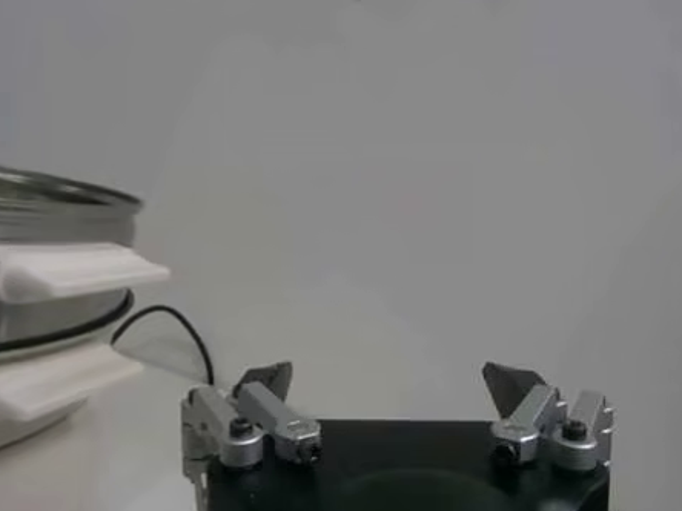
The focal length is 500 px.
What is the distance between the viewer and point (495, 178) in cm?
49.4

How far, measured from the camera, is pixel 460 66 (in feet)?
1.64

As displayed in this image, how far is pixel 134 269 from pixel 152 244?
38.6cm

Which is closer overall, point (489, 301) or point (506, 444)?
point (506, 444)

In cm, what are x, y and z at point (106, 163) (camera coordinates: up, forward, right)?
(11.7, 65.0, -29.6)

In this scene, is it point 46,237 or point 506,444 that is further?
point 46,237

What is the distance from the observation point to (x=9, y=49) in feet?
2.24

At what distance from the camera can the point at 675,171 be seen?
438 mm

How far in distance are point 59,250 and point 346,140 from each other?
350 mm

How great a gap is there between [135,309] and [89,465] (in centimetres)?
32.4

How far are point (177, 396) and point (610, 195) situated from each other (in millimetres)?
495

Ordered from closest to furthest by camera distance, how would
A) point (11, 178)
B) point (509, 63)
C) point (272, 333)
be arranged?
point (11, 178) < point (509, 63) < point (272, 333)

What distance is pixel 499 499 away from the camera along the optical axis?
12.6cm

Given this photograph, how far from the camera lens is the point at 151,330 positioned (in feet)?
2.11

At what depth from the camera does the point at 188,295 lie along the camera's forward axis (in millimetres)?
624

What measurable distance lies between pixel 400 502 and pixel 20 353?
20.7 cm

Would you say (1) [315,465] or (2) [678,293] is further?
(2) [678,293]

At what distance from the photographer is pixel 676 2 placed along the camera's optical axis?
0.43 m

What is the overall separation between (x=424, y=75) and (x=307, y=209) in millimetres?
189

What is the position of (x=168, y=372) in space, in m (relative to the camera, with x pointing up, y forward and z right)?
(-0.143, 0.628, -0.211)

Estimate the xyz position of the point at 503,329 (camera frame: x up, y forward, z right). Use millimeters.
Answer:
(-74, 499, 164)

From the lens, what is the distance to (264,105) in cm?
57.3

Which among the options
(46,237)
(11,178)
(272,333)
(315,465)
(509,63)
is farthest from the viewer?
(272,333)
